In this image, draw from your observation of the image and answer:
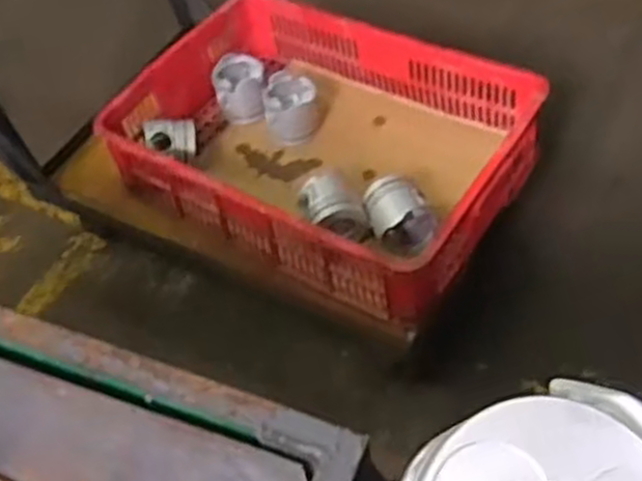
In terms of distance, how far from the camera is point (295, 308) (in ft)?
4.201

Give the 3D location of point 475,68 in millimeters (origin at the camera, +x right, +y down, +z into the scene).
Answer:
(244, -271, 1257)

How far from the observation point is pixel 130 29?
2349 mm

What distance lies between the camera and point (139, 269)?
4.888 ft

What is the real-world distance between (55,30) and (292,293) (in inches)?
58.83

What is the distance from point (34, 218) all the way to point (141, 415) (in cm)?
107.7

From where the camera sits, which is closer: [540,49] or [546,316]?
[546,316]

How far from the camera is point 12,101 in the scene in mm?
2431

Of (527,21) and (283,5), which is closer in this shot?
(283,5)

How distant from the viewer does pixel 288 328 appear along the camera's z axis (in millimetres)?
1337

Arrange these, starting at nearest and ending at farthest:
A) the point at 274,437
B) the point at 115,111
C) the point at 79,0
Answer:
the point at 274,437
the point at 115,111
the point at 79,0

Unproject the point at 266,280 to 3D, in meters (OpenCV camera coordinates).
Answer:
(-0.087, 0.063, 1.285)

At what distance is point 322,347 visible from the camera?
4.034 ft

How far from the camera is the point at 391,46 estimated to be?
1346mm

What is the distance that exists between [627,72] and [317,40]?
2.458ft

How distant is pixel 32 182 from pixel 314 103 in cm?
47.8

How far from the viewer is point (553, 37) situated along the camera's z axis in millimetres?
1825

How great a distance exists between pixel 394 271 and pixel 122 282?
2.026ft

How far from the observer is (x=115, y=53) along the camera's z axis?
2.394 metres

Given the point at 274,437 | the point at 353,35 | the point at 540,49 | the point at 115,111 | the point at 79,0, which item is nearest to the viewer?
the point at 274,437

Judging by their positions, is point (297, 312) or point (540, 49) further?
point (540, 49)

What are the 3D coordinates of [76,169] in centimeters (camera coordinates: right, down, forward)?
(-41.4, -12.1, 137.3)

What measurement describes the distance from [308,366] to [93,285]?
499mm
